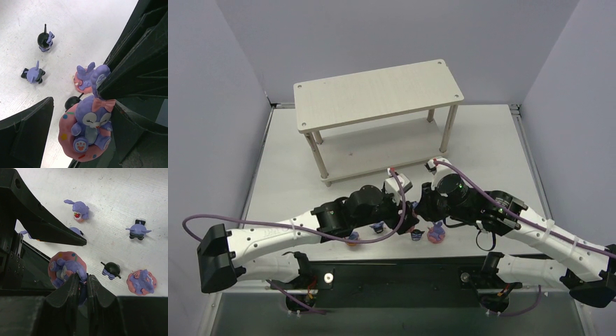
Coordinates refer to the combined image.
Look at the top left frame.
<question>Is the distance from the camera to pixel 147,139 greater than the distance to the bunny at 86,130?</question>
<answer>No.</answer>
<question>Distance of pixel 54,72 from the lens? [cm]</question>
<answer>Roughly 34 cm from the viewpoint.</answer>
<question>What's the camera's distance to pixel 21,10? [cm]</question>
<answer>About 36 cm.</answer>
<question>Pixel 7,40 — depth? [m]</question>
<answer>That's 0.33 m.</answer>
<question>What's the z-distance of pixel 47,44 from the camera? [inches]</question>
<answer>Roughly 12 in.</answer>
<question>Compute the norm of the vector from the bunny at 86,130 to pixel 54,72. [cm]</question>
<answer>Best guess: 23 cm.</answer>
